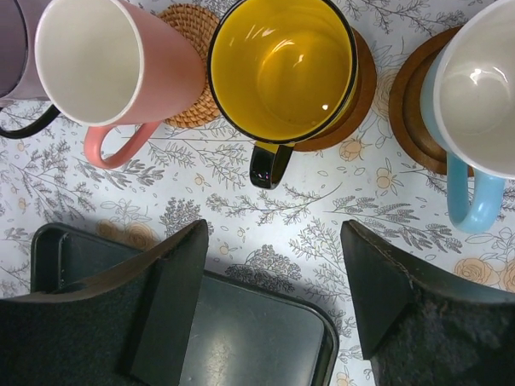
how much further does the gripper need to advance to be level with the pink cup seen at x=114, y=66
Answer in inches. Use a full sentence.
The pink cup seen at x=114, y=66 lies ahead of the gripper tips, along the gripper axis, by 5.9 in.
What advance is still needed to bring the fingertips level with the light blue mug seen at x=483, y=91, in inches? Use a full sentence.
Projected onto the approach axis, the distance from the fingertips to the light blue mug seen at x=483, y=91 comes to 4.7 in.
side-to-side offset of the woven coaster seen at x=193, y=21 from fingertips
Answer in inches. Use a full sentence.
The arm's lateral step to align the jaws with the woven coaster seen at x=193, y=21 is 2.8 in left.
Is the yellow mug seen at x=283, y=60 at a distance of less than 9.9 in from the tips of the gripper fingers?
Yep
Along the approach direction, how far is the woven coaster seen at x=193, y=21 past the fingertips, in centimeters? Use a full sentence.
Along where the gripper points, the separation between its tips and the woven coaster seen at x=193, y=21 is 21.3 cm.
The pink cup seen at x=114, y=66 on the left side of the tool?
Yep
